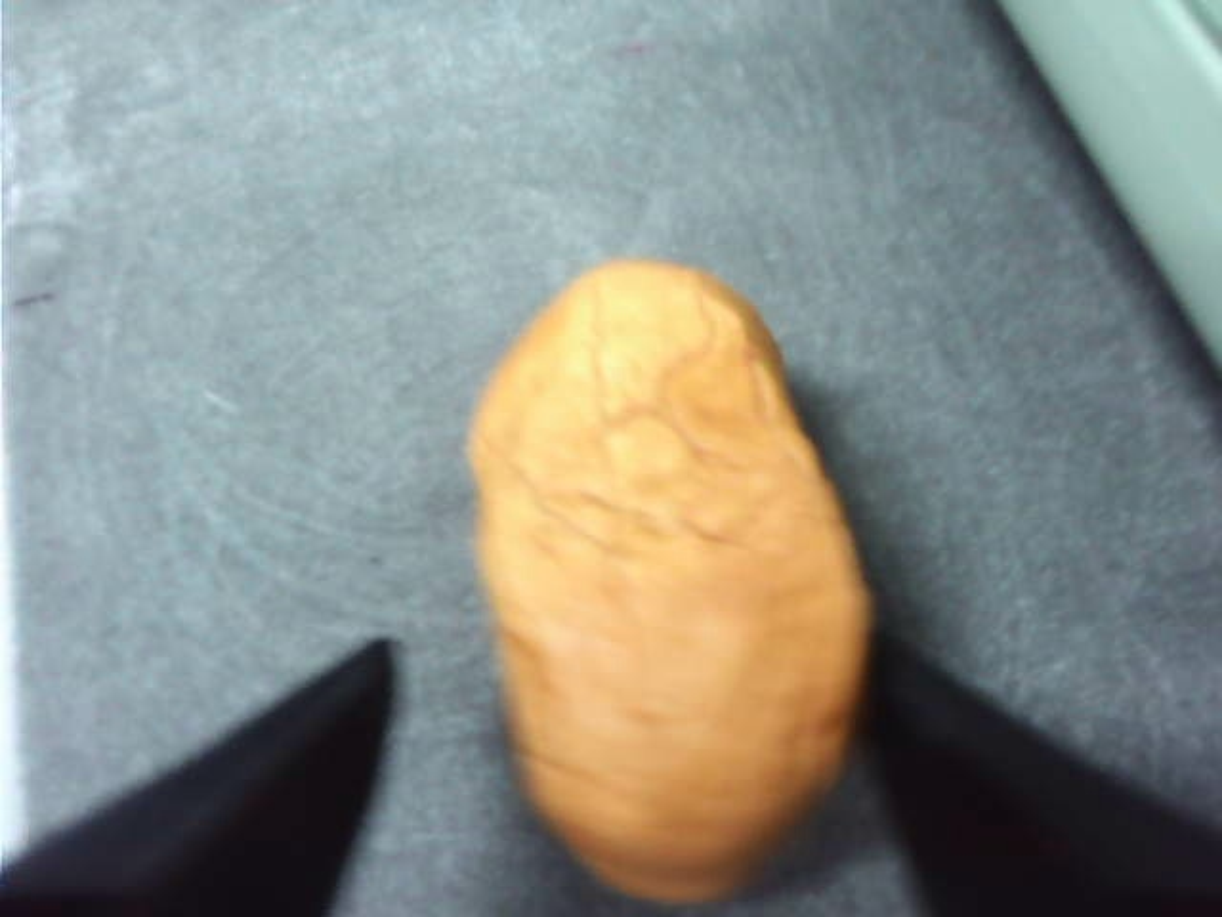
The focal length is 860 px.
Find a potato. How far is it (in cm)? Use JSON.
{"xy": [659, 575], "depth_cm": 10.6}
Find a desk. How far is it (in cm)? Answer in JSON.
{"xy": [231, 287], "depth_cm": 18.5}
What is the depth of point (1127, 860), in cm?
6.9
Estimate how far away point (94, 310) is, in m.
0.19
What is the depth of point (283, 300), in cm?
18.3
